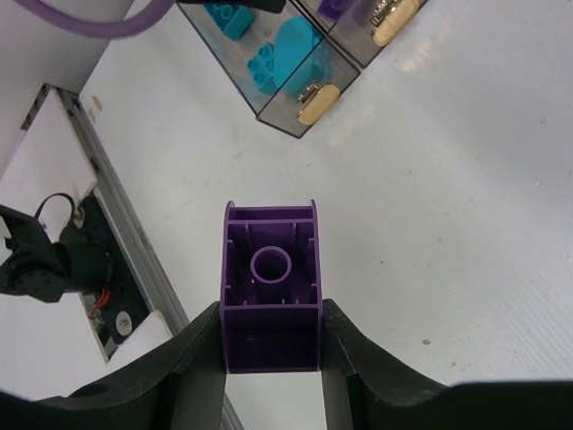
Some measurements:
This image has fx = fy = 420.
est. length of the purple lego at pixel 270,293 = 0.06 m.
the purple lego at pixel 270,293 width estimate = 0.03 m.
viewer distance to the purple lego at pixel 270,293 = 0.14 m.
